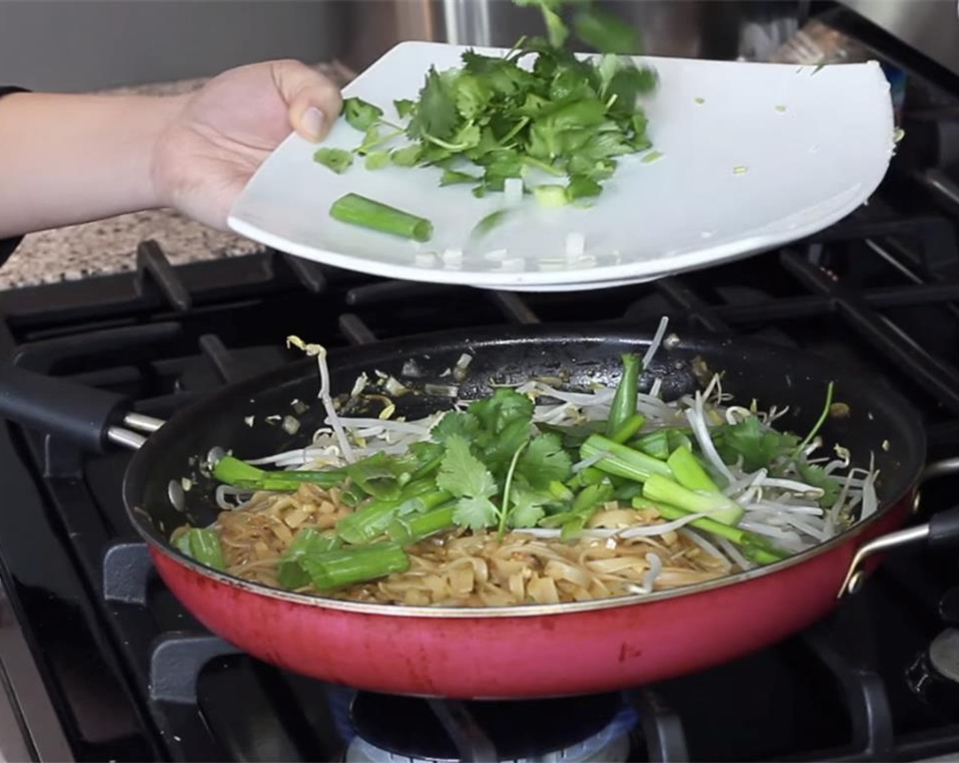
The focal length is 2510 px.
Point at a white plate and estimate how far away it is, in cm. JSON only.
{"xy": [641, 215], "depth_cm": 100.8}
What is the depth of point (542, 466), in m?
0.970
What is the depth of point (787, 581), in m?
0.865
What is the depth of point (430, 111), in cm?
107.4
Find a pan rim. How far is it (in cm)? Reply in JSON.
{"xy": [526, 610], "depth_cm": 83.9}
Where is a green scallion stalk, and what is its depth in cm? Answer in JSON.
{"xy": [719, 528], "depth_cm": 94.9}
